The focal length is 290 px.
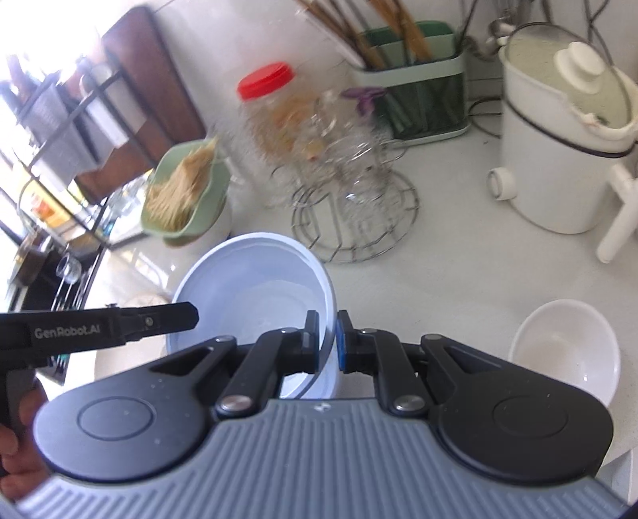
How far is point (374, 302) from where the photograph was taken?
312 millimetres

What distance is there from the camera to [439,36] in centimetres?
32.8

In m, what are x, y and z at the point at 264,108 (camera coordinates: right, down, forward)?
(-0.083, -0.196, 0.389)

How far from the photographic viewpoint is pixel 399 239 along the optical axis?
1.122ft

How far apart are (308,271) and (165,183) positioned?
31.7cm

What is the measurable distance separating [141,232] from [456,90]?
0.63 m

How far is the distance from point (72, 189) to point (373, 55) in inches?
27.95

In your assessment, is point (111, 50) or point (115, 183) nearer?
point (111, 50)

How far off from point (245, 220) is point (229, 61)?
279 millimetres

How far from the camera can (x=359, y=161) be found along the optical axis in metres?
0.27

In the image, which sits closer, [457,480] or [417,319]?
[457,480]

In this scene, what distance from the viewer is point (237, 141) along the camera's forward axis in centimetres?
35.5

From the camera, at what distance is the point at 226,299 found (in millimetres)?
186

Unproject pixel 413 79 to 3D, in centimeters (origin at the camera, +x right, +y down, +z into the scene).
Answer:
(12.2, -22.3, 34.0)

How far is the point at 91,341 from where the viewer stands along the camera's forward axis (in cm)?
9.9

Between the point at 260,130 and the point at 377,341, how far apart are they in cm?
33.0

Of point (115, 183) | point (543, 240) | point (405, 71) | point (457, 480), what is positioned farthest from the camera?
point (115, 183)

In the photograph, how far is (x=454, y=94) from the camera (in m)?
0.37

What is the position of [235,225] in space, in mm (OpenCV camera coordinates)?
(-139, -30, 455)

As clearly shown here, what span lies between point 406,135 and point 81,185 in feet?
2.27

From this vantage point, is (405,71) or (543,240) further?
(405,71)

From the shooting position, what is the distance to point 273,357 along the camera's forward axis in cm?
7.9

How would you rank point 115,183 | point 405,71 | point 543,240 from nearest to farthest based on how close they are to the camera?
point 543,240, point 405,71, point 115,183
